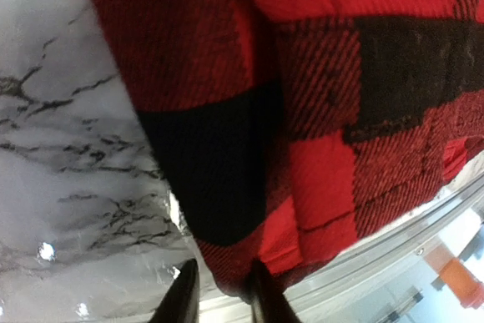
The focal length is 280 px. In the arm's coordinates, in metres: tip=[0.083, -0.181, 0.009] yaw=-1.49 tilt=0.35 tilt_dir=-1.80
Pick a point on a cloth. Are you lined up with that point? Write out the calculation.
Cloth: pixel (301, 60)
Where the gripper would land: (224, 274)
Error right in the image ~ 0.009 m
Error up in the image ~ 0.081 m
Image right, in the arm's axes = (cos(yaw), sin(yaw)) = (cos(-1.49), sin(-1.49)) = (0.081, -0.997)
Image up, in the arm's axes = (-sin(yaw), cos(yaw)) = (0.997, 0.081)
Move = error right * image right + error up * image up = 0.009 * (0.081, -0.997) + 0.081 * (0.997, 0.081) = (0.081, -0.002) m
Target = tip + move = (0.083, -0.181) + (0.081, -0.002) = (0.164, -0.183) m
Length of the move = sqrt(0.081**2 + (-0.002)**2) = 0.081 m
Lined up (within 0.02 m)? 0.081 >= 0.02, so no
